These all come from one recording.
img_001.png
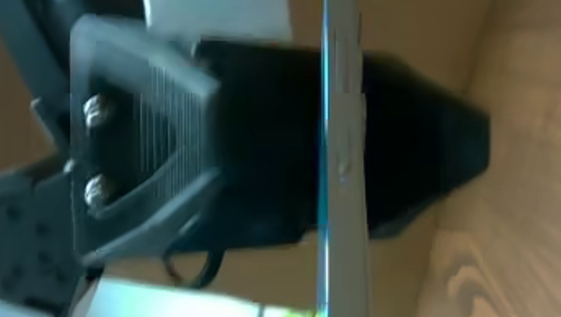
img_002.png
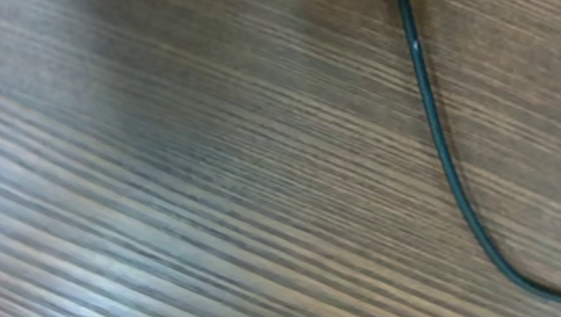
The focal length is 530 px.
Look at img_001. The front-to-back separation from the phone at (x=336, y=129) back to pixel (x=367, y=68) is 4.9 centimetres.
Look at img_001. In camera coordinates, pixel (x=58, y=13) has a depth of 23.2 centimetres.
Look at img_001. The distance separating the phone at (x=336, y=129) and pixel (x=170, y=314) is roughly 302.5 centimetres.
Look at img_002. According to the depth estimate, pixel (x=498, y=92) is 17.4 centimetres from the camera.
